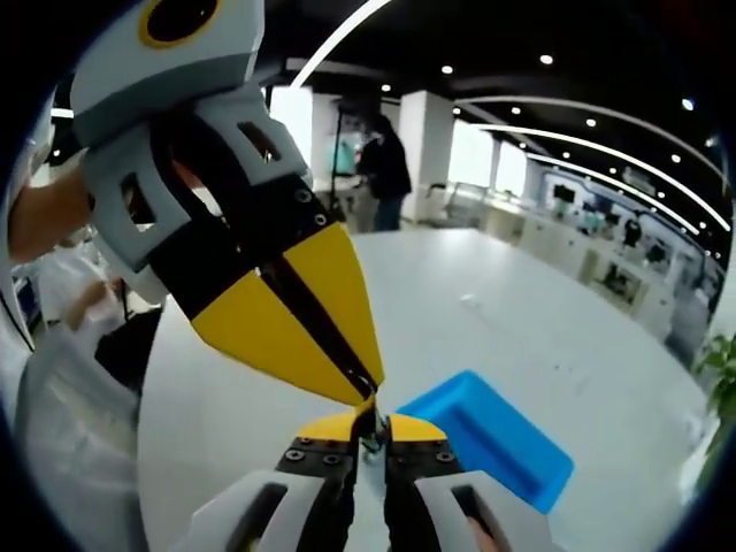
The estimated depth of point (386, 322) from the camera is 39.7 cm.
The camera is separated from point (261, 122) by 6.9 cm.
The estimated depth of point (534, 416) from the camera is 23.2 cm.
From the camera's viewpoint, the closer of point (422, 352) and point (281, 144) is point (281, 144).
